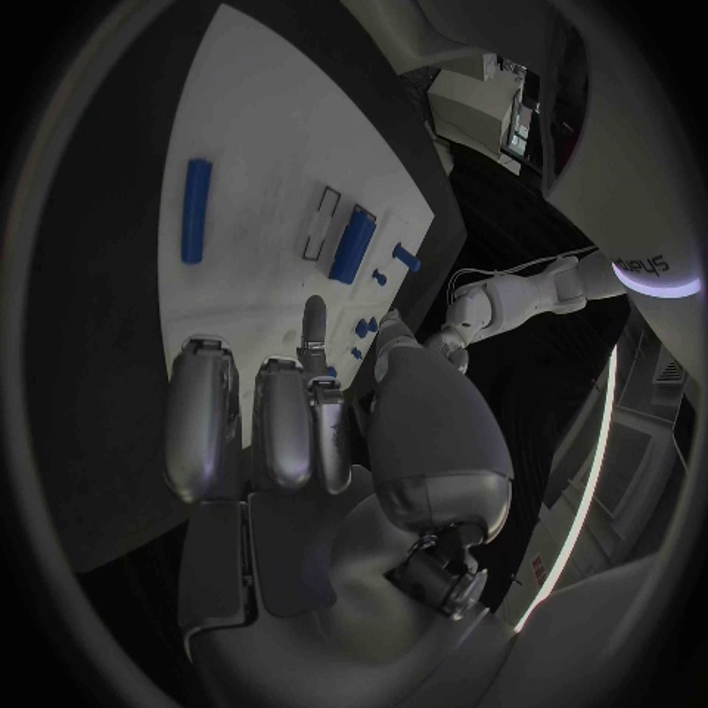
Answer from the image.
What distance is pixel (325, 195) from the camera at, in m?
0.151 metres.
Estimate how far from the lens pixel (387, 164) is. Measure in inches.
7.0 inches or so.
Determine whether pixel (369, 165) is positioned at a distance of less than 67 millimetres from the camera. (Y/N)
N
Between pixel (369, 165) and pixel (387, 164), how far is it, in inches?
Around 1.2 inches, point to point.
